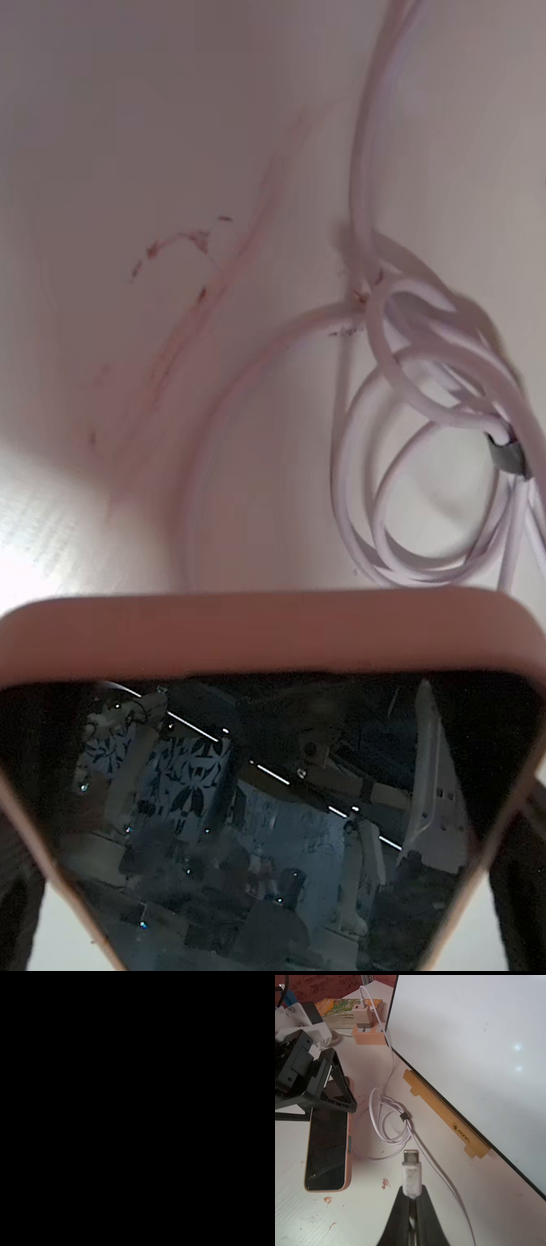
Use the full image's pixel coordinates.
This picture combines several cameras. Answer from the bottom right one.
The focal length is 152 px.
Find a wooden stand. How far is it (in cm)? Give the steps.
Location: (448, 1115)
Edges: (403, 1075), (484, 1156)
Apparent size = √((484 − 403)² + (1156 − 1075)²) = 115 px
Actual size ≈ 19.1 cm
Distance = focal length × actual size ÷ apparent size = 152 × 19.1 ÷ 115 = 25.2 cm
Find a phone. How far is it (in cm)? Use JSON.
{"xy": [328, 1148], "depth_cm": 21.1}
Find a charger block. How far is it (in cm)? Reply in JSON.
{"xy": [362, 1015], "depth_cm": 38.3}
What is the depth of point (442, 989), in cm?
22.2
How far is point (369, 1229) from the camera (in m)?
0.222
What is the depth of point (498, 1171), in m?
0.256
